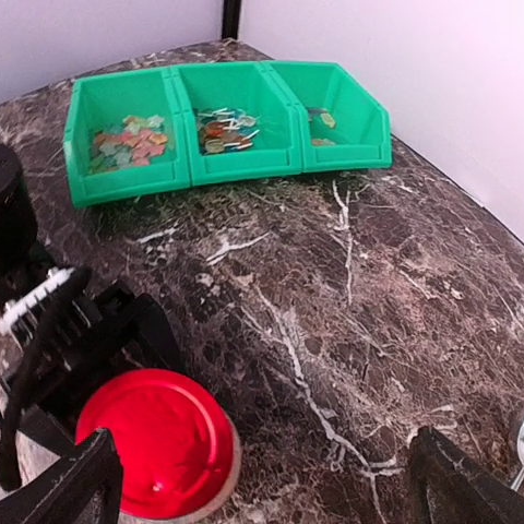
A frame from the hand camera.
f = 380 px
Which way should a virtual pan shift the view, left or right, so that the red lid drifts toward the centre?
A. left
B. right
=> A. left
To set a sponge in the same half of the image as the red lid, should the robot put it in the left or right half?
A. left
B. right
=> A. left
